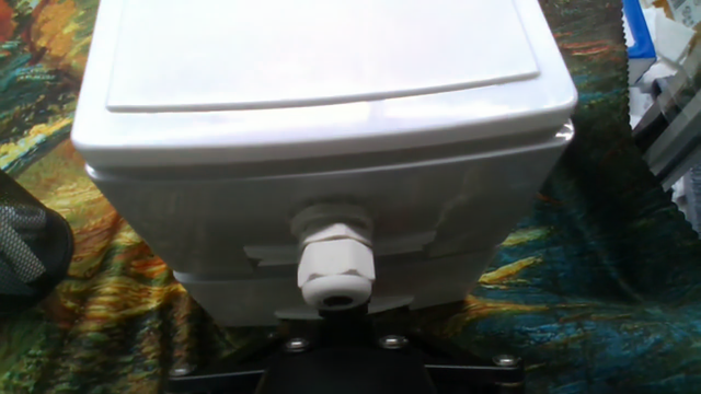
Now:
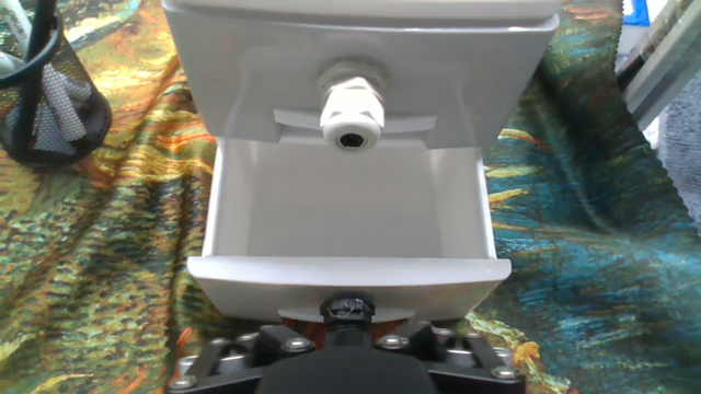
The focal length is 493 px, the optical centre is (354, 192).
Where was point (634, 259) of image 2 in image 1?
[674, 339]
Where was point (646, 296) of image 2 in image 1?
[694, 383]
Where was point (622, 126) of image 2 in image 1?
[643, 187]
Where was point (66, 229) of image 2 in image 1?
[30, 388]
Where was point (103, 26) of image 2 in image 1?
[54, 132]
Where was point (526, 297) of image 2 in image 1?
[558, 392]
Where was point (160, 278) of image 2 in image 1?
out of view
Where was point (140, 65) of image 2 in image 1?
hidden
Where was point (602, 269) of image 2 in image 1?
[640, 356]
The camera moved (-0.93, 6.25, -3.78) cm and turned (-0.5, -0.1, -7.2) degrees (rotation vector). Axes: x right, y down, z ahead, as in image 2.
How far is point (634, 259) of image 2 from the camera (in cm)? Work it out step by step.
Match in image 1: (674, 339)
Lens distortion: small
Corrected for the turn = (674, 339) rotated by (0.5, 0.1, 7.2) degrees = (654, 373)
Disparity in y = 373 - 259 = 114 px
Pixels from centre = 373 - 192 = 181 px
Depth = (focal length * move down - pixels from centre * move ahead) / disparity = (493 * 6.25 - 181 * (-3.78)) / 114 = (3081.25 - (-684.18)) / 114 = 3765.43 / 114 = 33.0 cm
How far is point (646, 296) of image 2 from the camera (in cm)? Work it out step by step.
Match in image 1: (694, 383)
Lens distortion: small
Corrected for the turn = (694, 383) rotated by (0.5, 0.1, 7.2) degrees = (668, 419)
Disparity in y = 419 - 296 = 123 px
Pixels from centre = 419 - 192 = 227 px
Depth = (focal length * move down - pixels from centre * move ahead) / disparity = (493 * 6.25 - 227 * (-3.78)) / 123 = (3081.25 - (-858.06)) / 123 = 3939.31 / 123 = 32.0 cm
